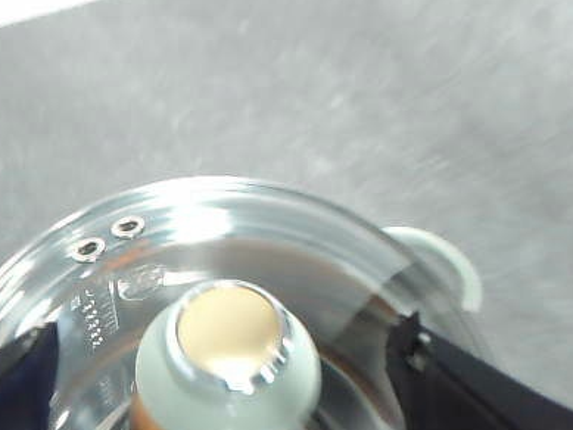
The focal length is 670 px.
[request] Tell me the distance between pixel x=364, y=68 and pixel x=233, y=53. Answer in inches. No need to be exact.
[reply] 5 inches.
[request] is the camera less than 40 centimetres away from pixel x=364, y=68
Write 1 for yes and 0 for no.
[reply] 0
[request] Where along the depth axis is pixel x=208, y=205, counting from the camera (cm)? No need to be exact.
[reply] 35 centimetres.
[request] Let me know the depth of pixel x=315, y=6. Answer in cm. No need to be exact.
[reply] 74 centimetres.
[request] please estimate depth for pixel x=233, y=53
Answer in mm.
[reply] 672 millimetres.
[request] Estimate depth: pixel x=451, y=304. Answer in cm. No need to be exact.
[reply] 33 centimetres.
